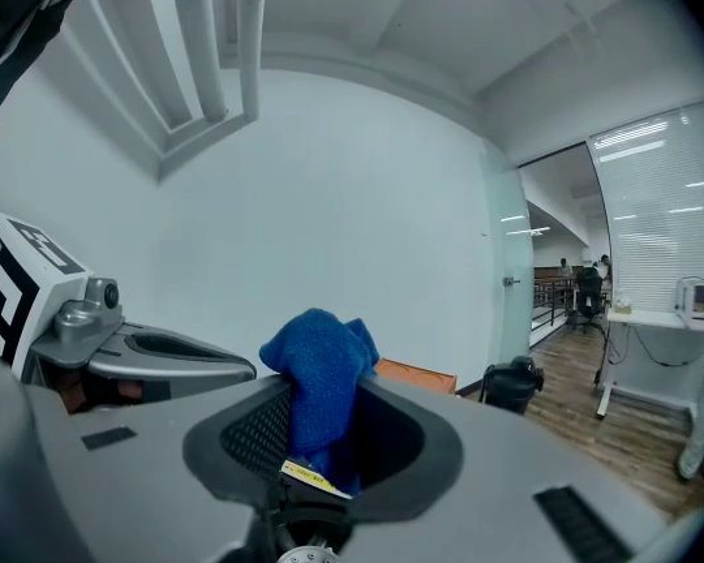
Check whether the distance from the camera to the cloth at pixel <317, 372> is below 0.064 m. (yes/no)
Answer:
no
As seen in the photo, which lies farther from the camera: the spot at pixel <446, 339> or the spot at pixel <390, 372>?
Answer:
spot at pixel <446, 339>
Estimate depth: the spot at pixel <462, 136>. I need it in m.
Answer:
1.58
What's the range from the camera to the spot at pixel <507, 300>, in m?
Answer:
1.59
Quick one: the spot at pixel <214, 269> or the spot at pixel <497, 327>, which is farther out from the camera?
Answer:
spot at pixel <497, 327>
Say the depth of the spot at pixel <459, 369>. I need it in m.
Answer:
1.43
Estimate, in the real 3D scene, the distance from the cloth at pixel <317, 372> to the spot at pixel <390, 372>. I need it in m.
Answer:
0.52
